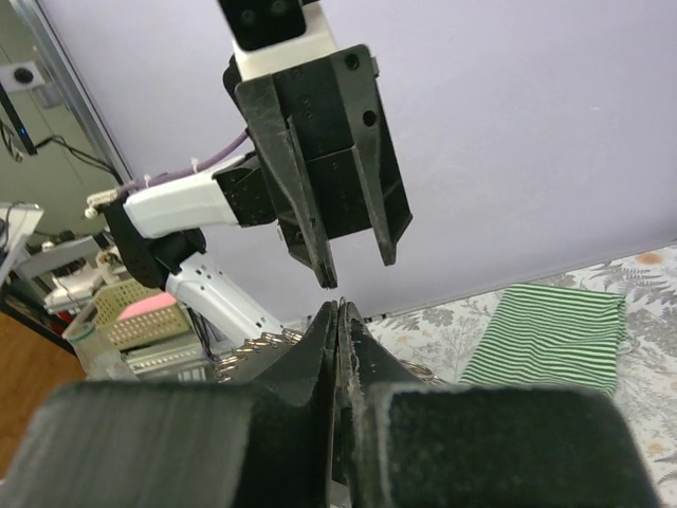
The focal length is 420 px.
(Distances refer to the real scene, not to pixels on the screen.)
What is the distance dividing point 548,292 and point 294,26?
0.659 m

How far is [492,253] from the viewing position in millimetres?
839

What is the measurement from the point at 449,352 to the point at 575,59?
52.7cm

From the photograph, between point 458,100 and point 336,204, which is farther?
point 458,100

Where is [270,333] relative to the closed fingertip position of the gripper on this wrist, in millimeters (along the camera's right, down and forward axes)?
(-93, 79, 388)

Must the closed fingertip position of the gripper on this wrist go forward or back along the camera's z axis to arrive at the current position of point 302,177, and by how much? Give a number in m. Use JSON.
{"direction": "forward", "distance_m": 0.057}

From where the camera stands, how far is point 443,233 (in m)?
0.814

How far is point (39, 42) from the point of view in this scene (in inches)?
23.99

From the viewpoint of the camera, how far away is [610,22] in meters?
0.651

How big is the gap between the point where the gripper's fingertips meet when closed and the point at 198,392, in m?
0.116

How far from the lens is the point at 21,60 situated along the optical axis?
2.042 ft

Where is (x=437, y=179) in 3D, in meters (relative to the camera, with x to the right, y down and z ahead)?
(0.175, -0.146, 0.761)

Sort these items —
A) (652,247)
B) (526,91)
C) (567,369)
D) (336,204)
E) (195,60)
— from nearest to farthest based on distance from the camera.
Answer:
1. (336,204)
2. (567,369)
3. (195,60)
4. (526,91)
5. (652,247)

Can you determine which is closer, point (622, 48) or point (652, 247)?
point (622, 48)

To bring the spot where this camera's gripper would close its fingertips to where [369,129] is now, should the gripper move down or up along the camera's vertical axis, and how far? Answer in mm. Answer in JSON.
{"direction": "up", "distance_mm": 85}

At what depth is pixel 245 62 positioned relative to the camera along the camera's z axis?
23.9 cm

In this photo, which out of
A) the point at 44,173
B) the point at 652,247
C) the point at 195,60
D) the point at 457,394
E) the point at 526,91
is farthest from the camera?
the point at 44,173

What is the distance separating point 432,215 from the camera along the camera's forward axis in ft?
2.604

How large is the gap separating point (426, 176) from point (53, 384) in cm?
220.5

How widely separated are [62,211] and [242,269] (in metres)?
1.957

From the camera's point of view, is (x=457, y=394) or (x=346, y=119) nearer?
(x=457, y=394)

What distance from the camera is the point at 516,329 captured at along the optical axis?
2.220 ft

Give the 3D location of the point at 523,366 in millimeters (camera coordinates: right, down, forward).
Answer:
(266, 159, 606)

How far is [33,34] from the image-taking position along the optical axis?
603mm

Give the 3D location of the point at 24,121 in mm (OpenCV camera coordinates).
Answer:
(-526, -228, 679)

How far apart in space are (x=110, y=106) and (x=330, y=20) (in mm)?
382

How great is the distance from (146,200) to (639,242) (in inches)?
36.06
